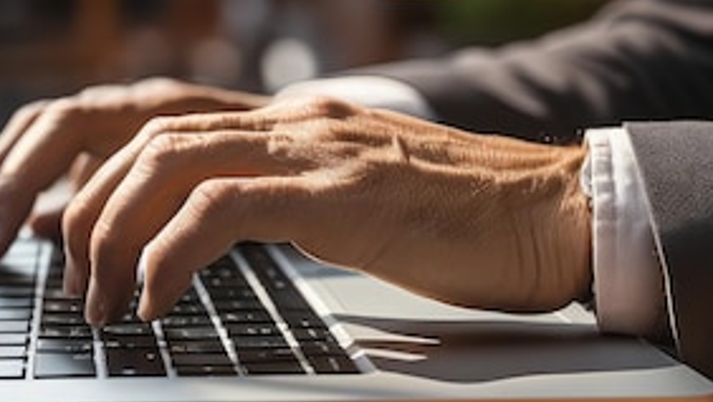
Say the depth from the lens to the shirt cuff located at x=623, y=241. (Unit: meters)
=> approximately 0.704 meters
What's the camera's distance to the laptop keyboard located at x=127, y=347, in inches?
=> approximately 26.7 inches
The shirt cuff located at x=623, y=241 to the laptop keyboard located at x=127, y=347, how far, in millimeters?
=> approximately 135 millimeters
